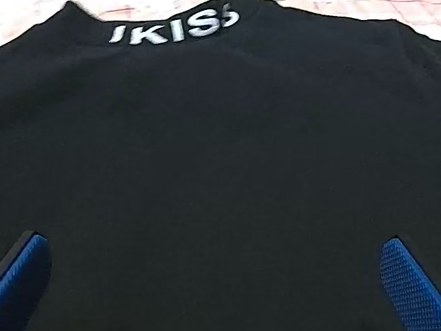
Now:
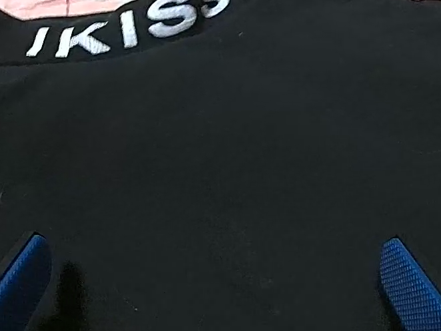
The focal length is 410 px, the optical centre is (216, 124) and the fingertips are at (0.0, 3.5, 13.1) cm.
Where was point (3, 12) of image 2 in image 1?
[88, 14]
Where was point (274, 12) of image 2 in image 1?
[268, 25]
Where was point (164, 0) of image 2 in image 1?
[199, 14]
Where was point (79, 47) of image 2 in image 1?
[145, 39]
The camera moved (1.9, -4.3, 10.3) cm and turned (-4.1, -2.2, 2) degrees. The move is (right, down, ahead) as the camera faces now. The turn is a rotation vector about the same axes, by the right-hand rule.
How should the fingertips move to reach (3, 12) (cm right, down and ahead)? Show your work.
Same point in image 1: (88, 14)
Lens distortion: too large to triangulate
Estimated depth ≈ 17.3 cm
Right of the camera ≈ -10.2 cm
Down from the camera ≈ -5.4 cm
From the fingertips = (right, down, depth) − fingertips = (-10.2, -5.4, 17.3) − (0.0, 3.5, 13.1) = (-10.2, -8.9, 4.2) cm
Would the fingertips close on that exact spot? no
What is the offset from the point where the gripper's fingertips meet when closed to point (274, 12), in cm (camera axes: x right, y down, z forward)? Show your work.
Same point in image 1: (268, 25)
Lens distortion: small
Corrected for the turn = (268, 25) rotated by (4.1, 2.2, -2) degrees = (281, -9)
Parallax in y = -9 − 12 = -21 px
Pixels from centre = -9 − 124 = -133 px
Depth = (focal length × move down − pixels from centre × move ahead) / parallax = (410 × (-4.3) − (-133) × 10.3) / (-21) = (-1763 − (-1369.9)) / (-21) = -393.1 / (-21) = 18.7 cm
Right of the camera = (x − centre x) × depth / focal length = (274 − 216) × 18.7 / 410 = 2.6 cm
Down from the camera = (y − centre y) × depth / focal length = (12 − 124) × 18.7 / 410 = -5.1 cm
From the fingertips = (right, down, depth) − fingertips = (2.6, -5.1, 18.7) − (0.0, 3.5, 13.1) = (2.6, -8.6, 5.6) cm
Would the fingertips close on that exact spot? no
